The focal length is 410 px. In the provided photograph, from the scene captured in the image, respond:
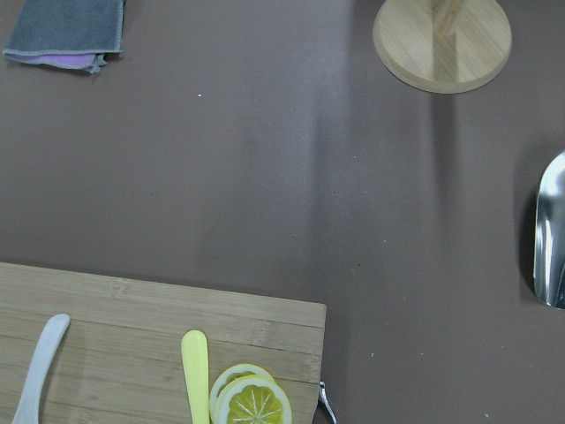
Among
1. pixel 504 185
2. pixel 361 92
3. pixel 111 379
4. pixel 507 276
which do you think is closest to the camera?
pixel 111 379

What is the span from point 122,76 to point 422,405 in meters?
0.448

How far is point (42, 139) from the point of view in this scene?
438mm

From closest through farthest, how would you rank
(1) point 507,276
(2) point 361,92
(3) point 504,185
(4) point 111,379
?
(4) point 111,379 < (1) point 507,276 < (3) point 504,185 < (2) point 361,92

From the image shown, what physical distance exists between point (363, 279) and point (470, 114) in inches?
8.25

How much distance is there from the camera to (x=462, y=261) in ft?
1.236

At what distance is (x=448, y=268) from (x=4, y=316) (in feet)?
1.321

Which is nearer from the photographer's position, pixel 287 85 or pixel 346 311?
pixel 346 311

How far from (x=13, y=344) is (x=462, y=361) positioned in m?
0.389

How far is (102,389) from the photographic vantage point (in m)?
0.340

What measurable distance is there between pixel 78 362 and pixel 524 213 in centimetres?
42.7

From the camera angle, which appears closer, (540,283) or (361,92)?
(540,283)

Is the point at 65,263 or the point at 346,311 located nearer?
the point at 346,311

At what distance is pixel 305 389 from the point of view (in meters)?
0.333

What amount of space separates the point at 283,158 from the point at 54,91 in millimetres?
272

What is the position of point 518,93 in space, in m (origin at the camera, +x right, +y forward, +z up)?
(0.248, 0.430, 0.124)

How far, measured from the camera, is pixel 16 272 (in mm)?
376

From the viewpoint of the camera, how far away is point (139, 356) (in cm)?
34.7

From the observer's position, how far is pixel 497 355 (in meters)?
0.350

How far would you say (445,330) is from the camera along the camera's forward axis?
358mm

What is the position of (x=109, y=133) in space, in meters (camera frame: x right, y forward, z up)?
(-0.186, 0.436, 0.082)

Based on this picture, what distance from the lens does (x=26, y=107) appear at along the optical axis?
452 mm

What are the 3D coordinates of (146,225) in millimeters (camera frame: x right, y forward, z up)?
(-134, 402, -15)
